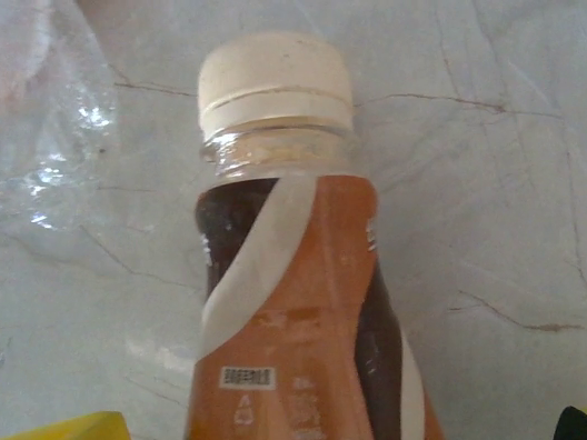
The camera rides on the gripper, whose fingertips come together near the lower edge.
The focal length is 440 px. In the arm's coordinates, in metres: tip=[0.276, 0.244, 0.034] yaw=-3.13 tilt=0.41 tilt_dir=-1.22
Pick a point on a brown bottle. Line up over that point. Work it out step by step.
Brown bottle: pixel (301, 335)
Spot straight below the gripper: (341, 432)
Error right in the image ≈ -0.003 m
Error up in the image ≈ 0.025 m
Image right, in the arm's axes = (cos(yaw), sin(yaw)) = (cos(-3.13), sin(-3.13)) = (-1.000, -0.012)
Image up, in the arm's axes = (-sin(yaw), cos(yaw)) = (0.012, -1.000)
Move = error right × image right + error up × image up = -0.003 × (-1.000, -0.012) + 0.025 × (0.012, -1.000) = (0.003, -0.025) m
Goal = tip + move = (0.276, 0.244) + (0.003, -0.025) = (0.279, 0.219) m
Distance to move = √(0.003² + (-0.025)²) = 0.025 m
Already lined up (within 0.02 m)? 0.025 ≥ 0.02, so no
